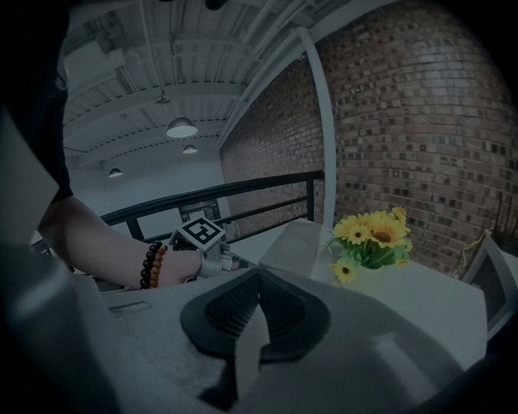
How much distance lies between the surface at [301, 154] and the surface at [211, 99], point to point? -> roughly 2.80 m
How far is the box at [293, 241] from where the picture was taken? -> 0.34 m from the camera.
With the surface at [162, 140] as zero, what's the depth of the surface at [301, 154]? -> -2.41 m, approximately.
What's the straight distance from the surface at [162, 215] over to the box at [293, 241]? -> ~5.98 m
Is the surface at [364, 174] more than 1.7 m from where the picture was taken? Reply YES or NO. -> NO
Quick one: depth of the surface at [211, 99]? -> Around 2.29 m.
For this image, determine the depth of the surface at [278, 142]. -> I'd say 1.64 m.
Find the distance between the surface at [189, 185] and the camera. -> About 4.91 m.
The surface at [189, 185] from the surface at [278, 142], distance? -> About 4.68 m, straight-line.
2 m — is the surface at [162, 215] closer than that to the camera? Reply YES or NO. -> NO
